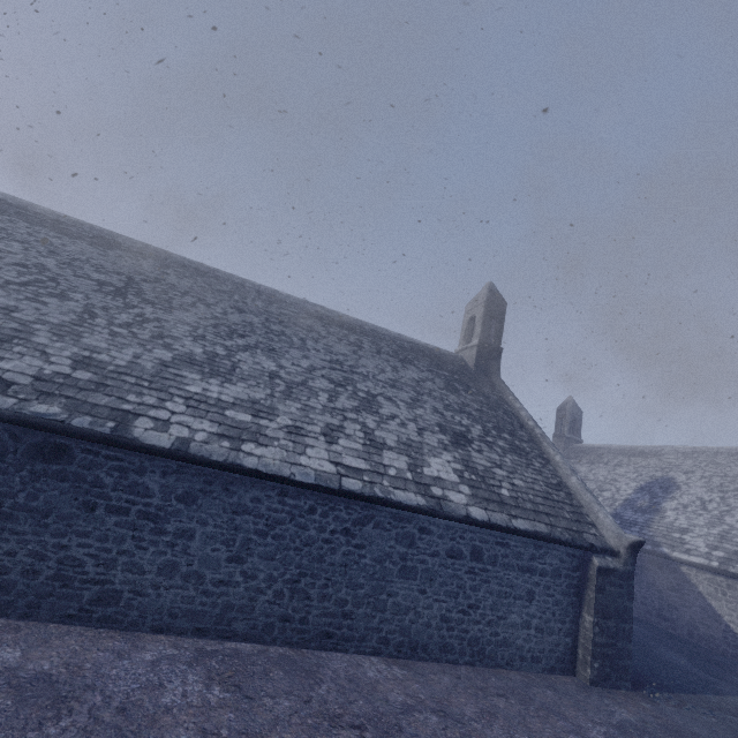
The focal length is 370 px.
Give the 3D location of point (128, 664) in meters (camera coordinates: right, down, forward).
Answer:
(-3.37, 4.15, 5.18)

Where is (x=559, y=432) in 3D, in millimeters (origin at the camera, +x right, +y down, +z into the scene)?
(15887, 5328, 30719)

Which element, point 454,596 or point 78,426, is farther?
point 454,596

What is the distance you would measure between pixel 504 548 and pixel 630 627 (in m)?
3.72

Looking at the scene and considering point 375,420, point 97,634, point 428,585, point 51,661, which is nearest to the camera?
point 51,661

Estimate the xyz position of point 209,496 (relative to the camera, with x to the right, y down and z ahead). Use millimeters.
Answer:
(-2896, 2311, 6691)

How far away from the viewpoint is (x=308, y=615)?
22.5 ft

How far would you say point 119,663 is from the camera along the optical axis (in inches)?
203

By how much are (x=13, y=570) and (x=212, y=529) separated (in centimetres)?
282

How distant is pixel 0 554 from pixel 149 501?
6.73 feet

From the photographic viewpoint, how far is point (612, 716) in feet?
23.1

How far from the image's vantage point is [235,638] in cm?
643

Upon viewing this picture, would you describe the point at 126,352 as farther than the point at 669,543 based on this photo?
No

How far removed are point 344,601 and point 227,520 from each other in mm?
2739

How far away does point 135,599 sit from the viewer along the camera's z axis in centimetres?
608

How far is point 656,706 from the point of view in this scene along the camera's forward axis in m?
7.93

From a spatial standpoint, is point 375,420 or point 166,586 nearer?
point 166,586

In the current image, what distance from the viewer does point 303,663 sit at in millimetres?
6273

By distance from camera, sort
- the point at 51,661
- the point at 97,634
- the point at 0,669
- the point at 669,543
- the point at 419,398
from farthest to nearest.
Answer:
the point at 669,543, the point at 419,398, the point at 97,634, the point at 51,661, the point at 0,669

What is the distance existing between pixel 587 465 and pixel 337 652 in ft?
80.6

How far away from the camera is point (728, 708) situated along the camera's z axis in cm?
874

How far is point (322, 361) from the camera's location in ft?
36.6

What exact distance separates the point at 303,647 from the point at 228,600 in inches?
65.1
